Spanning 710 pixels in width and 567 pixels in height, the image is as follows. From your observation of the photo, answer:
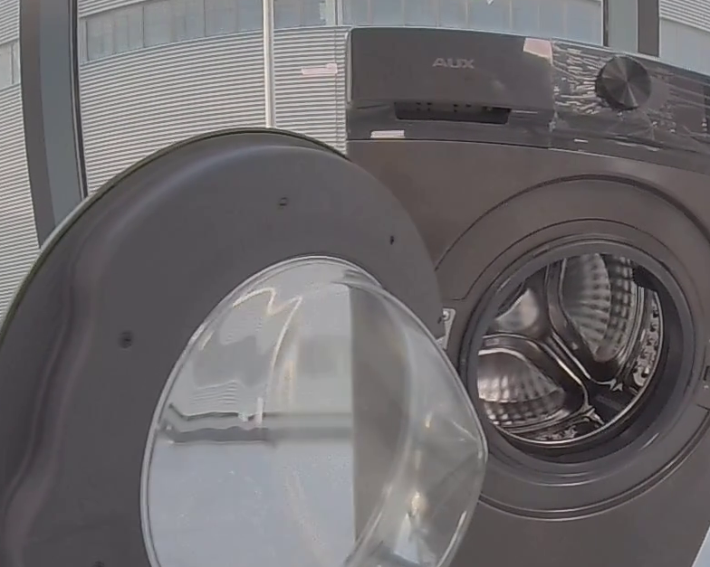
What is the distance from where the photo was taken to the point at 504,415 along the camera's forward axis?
33.77 inches

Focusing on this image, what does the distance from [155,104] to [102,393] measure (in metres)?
1.279

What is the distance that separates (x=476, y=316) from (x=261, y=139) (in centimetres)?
34.2

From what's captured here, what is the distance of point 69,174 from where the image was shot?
1.211 metres

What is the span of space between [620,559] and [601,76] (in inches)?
26.60

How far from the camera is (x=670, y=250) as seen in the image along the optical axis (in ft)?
1.732

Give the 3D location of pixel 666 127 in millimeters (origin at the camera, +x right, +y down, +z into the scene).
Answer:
(342, -199, 487)

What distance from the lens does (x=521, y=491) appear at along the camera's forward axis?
57.7 centimetres

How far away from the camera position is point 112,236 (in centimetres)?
21.7

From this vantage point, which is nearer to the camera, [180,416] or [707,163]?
[180,416]

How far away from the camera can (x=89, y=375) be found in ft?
0.667

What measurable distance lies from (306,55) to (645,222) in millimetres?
1015

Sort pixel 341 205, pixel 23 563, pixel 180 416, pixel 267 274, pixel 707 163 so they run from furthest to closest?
pixel 707 163 > pixel 341 205 > pixel 267 274 > pixel 180 416 > pixel 23 563

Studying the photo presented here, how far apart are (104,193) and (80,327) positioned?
7.1 centimetres

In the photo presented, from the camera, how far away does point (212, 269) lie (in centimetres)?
26.0

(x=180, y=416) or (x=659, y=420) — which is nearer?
(x=180, y=416)

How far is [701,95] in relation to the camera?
1.585ft

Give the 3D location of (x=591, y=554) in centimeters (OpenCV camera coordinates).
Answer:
(37.4, 39.4, 58.6)

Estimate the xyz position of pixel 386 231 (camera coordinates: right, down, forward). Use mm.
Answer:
(25, -43, 395)

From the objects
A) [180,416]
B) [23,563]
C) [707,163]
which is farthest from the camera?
[707,163]

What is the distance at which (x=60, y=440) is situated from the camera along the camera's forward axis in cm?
19.0

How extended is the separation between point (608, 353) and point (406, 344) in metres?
0.666

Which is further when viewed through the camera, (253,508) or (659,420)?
(659,420)
